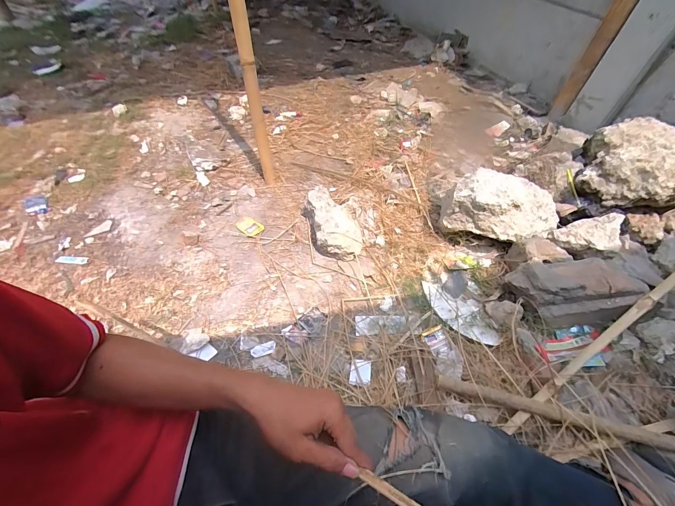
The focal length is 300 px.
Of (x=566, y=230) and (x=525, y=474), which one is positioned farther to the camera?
(x=566, y=230)

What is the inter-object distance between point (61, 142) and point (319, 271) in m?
1.327

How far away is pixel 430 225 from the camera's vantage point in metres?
1.112

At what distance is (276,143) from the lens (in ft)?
4.648

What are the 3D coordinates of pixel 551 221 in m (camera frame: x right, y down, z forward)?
(0.699, -0.102, 0.977)

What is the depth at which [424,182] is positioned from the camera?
1275 mm

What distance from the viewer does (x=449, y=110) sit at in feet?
5.495

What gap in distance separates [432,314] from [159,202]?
1.089 m

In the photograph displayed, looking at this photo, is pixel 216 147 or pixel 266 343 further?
pixel 216 147

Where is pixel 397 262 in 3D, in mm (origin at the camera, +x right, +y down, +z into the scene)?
(210, 34, 1046)

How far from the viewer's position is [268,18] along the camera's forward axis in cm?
219.8

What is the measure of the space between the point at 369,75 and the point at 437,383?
173.4cm

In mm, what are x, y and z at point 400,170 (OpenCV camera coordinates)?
(274, -356, 1303)

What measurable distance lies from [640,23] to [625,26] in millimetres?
45

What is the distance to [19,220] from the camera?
3.560 feet

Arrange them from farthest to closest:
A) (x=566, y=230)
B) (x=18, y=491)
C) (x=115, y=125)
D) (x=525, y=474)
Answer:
(x=115, y=125)
(x=566, y=230)
(x=525, y=474)
(x=18, y=491)

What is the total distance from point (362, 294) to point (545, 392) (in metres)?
0.532

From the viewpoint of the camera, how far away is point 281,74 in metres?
1.857

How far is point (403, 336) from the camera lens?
85.2cm

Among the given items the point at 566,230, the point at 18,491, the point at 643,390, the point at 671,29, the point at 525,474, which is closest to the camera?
the point at 18,491

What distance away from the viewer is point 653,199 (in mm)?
921

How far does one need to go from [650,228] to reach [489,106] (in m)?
0.977

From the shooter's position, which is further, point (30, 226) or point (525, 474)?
point (30, 226)
